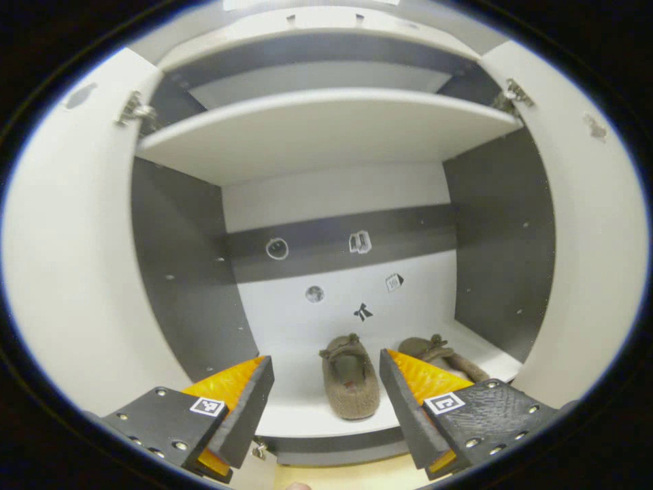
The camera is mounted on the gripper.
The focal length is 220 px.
how far away is the surface at (169,202) from the surface at (441,205)
A. 20 inches
B. 11 inches
C. 34 inches
Answer: A
Work out how far the surface at (250,311) is from the surface at (407,182).
A. 10 inches
B. 33 inches
C. 18 inches
D. 61 inches
Answer: C
The surface at (479,288): more than 7 inches from the lens or not?
A. Yes
B. No
Answer: A
How far is the surface at (456,233) from me, looking through this camera?
A. 85 inches
B. 17 inches
C. 50 inches
D. 29 inches
Answer: B
Could you tell me how far apart the surface at (479,288) and the surface at (456,233) really are?
A. 3 inches
B. 29 inches
C. 13 inches
D. 6 inches
Answer: D
